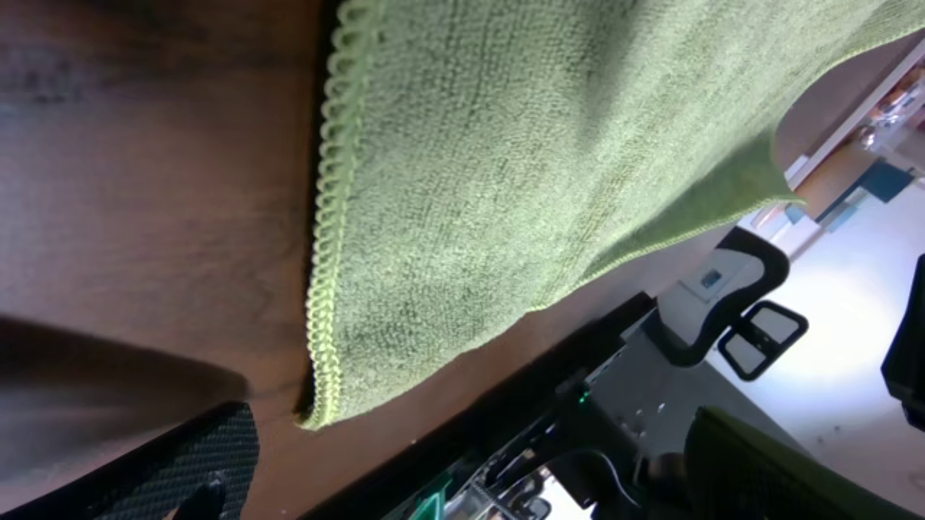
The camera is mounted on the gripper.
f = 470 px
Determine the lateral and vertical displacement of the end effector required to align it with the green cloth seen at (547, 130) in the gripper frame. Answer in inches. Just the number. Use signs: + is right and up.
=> (0.7, 2.1)
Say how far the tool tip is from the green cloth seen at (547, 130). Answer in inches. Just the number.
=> 2.6
